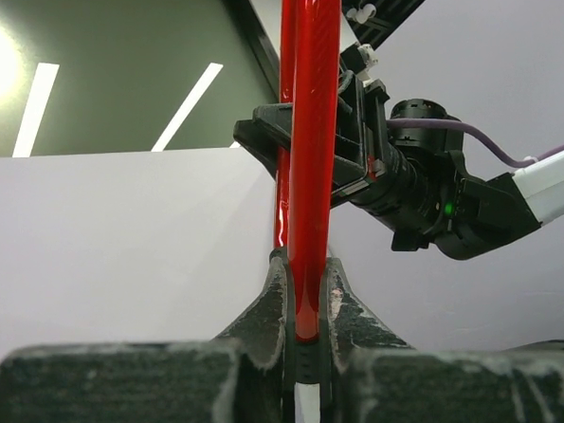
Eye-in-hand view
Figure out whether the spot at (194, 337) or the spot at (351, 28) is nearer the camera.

the spot at (194, 337)

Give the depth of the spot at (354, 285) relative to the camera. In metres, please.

approximately 1.127 m

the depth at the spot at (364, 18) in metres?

approximately 2.474 m

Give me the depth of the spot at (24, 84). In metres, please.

approximately 1.192 m

